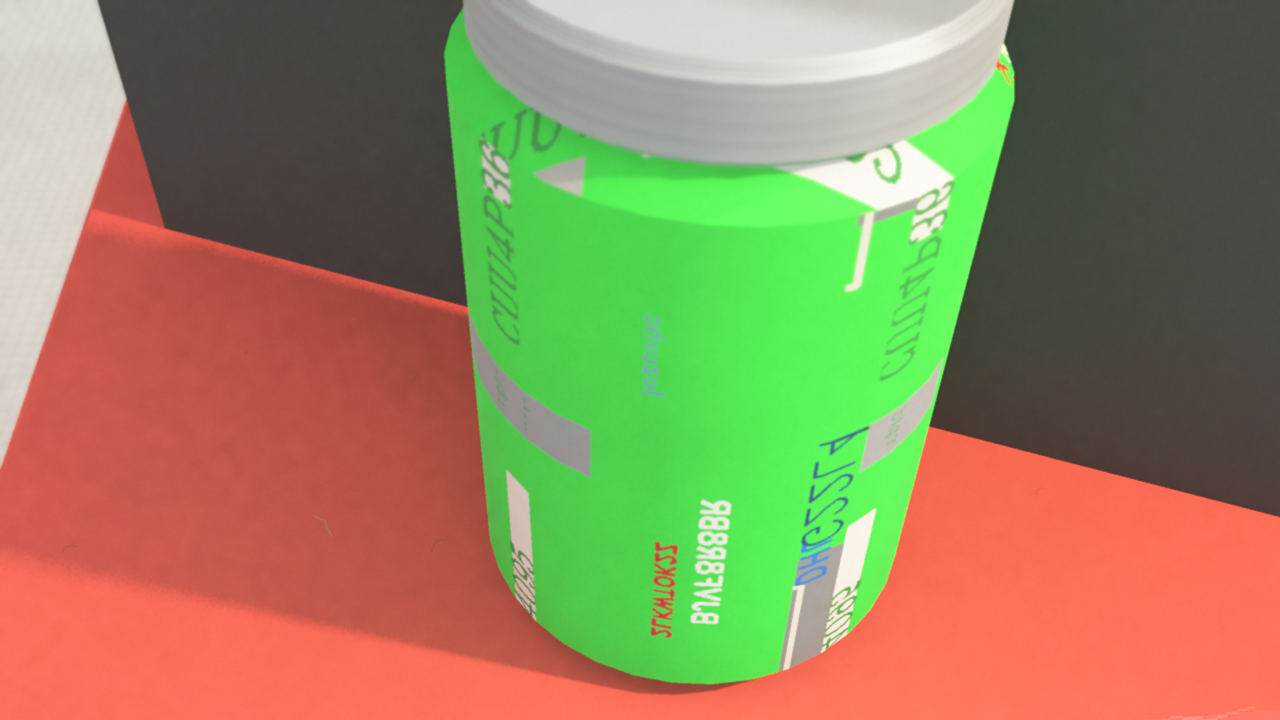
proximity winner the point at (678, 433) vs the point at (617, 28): the point at (617, 28)
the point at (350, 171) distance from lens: 292 millimeters
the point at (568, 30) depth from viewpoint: 153 millimeters
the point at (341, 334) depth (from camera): 302 millimeters
